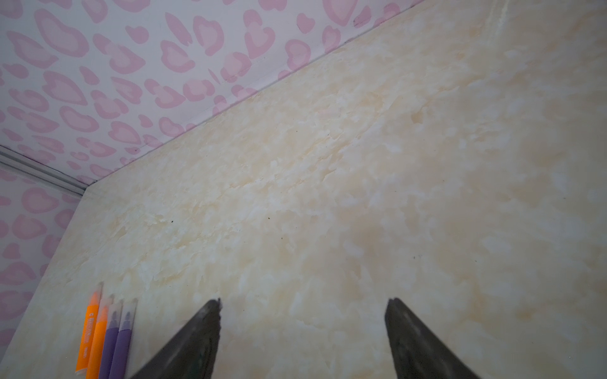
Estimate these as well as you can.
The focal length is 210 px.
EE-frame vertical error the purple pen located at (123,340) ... down by 23.2 cm
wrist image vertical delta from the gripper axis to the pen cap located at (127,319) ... down by 22.3 cm
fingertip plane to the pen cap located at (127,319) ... 14.4 cm
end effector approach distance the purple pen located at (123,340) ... 12.0 cm
